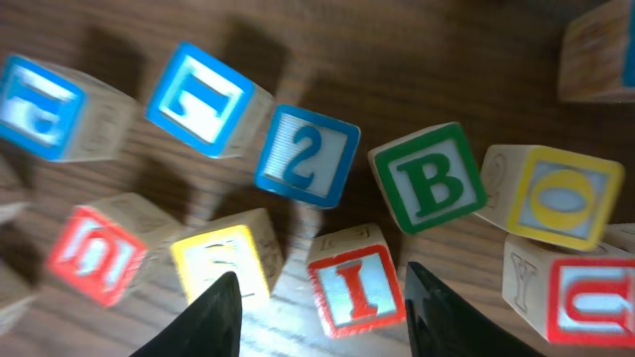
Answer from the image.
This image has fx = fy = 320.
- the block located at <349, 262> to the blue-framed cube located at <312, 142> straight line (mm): 44
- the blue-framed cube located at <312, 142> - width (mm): 30
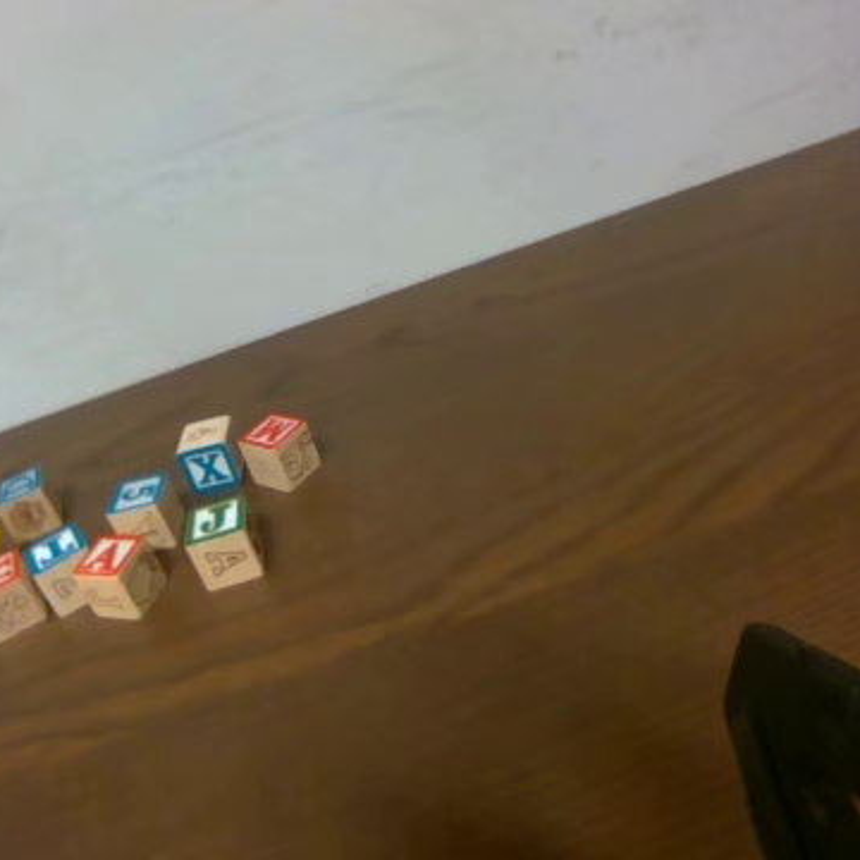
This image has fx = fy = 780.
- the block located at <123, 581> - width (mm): 37
